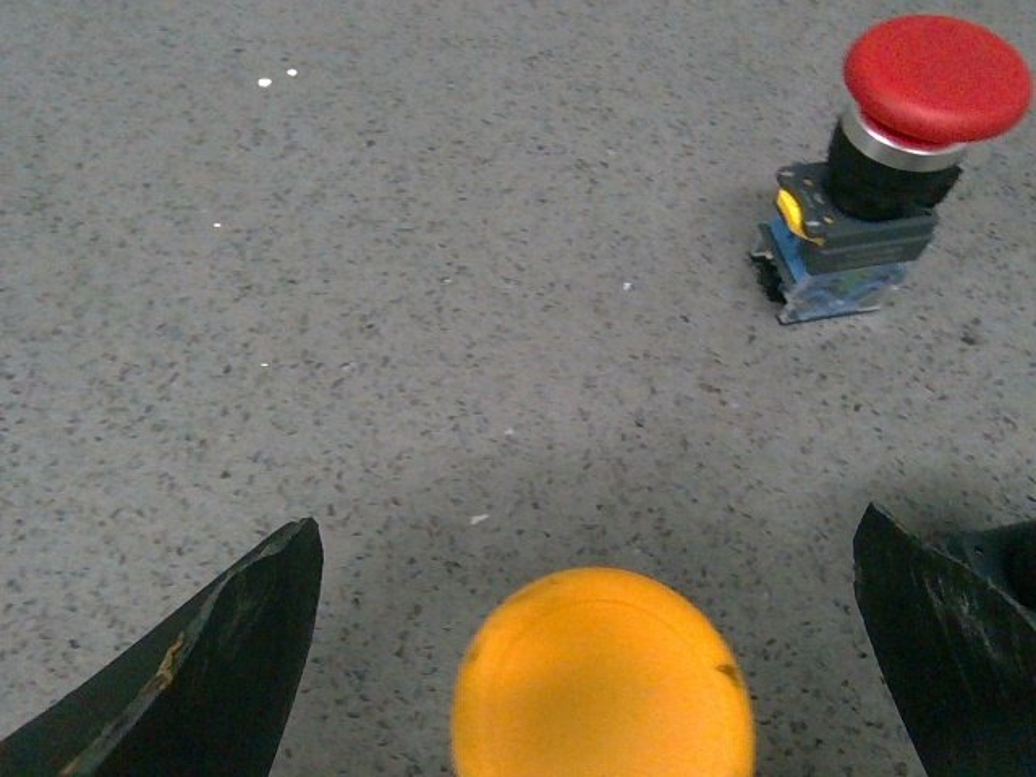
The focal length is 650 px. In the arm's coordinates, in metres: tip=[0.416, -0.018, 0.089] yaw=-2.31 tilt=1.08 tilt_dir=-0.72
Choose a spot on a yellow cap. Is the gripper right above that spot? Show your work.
Yellow cap: pixel (594, 675)
Spot straight below the gripper: (563, 614)
Gap right in the picture ≈ 0.000 m
Gap up in the picture ≈ -0.025 m
Picture right, in the arm's axes = (cos(yaw), sin(yaw)) = (cos(-2.31), sin(-2.31)) = (-0.674, -0.739)
Picture up, in the arm's axes = (-sin(yaw), cos(yaw)) = (0.739, -0.674)
Move = gap right × picture right + gap up × picture up = 0.000 × (-0.674, -0.739) + (-0.025) × (0.739, -0.674) = (-0.018, 0.017) m
Goal = tip + move = (0.416, -0.018) + (-0.018, 0.017) = (0.398, -0.001) m
Distance to move = √((-0.018)² + 0.017²) = 0.025 m
Lined up (within 0.02 m)? 0.025 ≥ 0.02, so no
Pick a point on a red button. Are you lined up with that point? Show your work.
Red button: pixel (933, 80)
Spot straight below the gripper: (563, 614)
Gap right in the picture ≈ 0.079 m
Gap up in the picture ≈ 0.093 m
Picture right, in the arm's axes = (cos(yaw), sin(yaw)) = (cos(-2.31), sin(-2.31)) = (-0.674, -0.739)
Picture up, in the arm's axes = (-sin(yaw), cos(yaw)) = (0.739, -0.674)
Move = gap right × picture right + gap up × picture up = 0.079 × (-0.674, -0.739) + 0.093 × (0.739, -0.674) = (0.015, -0.121) m
Goal = tip + move = (0.416, -0.018) + (0.015, -0.121) = (0.431, -0.139) m
Distance to move = √(0.015² + (-0.121)²) = 0.122 m
Lined up (within 0.02 m)? 0.122 ≥ 0.02, so no
